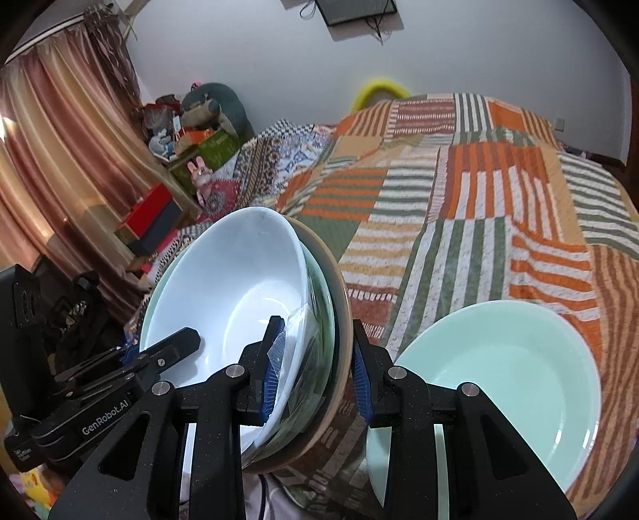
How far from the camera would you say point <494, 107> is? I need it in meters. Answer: Estimated at 0.429 meters.
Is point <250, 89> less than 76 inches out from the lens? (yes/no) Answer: yes
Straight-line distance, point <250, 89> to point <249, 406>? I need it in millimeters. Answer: approx 1739 millimeters
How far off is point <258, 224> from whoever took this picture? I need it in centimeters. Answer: 13.9 centimeters from the camera.
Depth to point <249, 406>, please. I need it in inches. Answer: I'd estimate 2.6 inches.
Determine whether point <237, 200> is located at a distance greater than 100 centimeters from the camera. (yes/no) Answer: no
